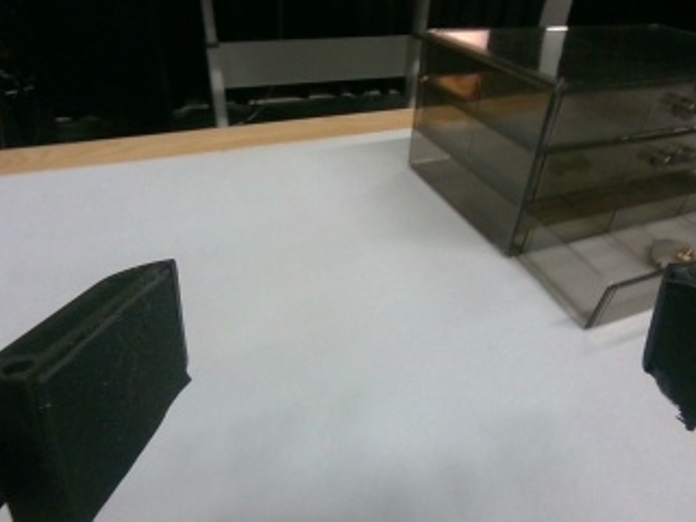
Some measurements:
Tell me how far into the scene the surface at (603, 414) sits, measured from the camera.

Looks like 0.201 m.

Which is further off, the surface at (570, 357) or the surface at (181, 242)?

It would be the surface at (181, 242).

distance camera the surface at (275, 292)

It's about 0.259 m away.

